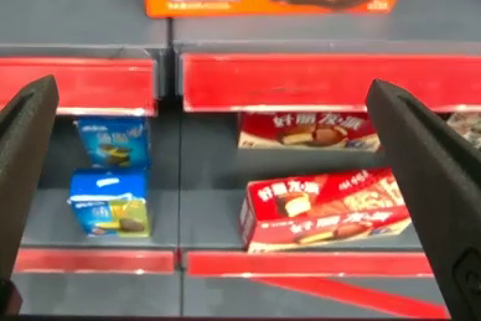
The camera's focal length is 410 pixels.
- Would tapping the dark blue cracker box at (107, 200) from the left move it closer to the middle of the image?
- yes
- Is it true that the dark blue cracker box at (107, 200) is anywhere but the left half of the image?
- no
